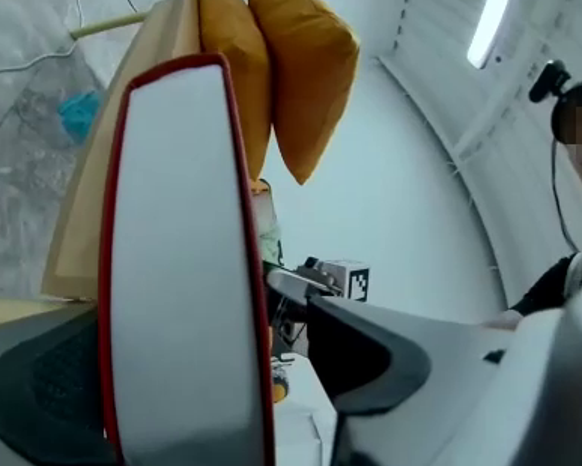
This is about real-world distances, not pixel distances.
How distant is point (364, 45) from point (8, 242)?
13.303ft

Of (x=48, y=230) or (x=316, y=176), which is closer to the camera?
(x=48, y=230)

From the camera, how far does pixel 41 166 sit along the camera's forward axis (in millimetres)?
307

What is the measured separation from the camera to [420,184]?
233.0cm

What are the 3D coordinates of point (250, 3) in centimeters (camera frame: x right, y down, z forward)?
(-4.8, -50.8, 36.0)

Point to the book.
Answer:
[188, 269]

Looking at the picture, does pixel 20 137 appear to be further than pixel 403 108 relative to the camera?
No

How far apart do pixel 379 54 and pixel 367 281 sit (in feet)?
12.960

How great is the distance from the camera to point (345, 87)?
318 mm

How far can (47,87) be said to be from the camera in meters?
0.288

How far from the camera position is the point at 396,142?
2502mm

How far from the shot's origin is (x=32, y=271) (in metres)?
0.283

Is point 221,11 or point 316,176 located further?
point 316,176

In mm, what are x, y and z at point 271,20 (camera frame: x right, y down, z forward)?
(-5, -367, 303)

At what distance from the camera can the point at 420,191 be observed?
2.298 meters

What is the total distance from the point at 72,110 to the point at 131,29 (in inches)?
32.10

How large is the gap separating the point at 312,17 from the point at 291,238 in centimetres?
183.3

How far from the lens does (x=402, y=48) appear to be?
2672 millimetres
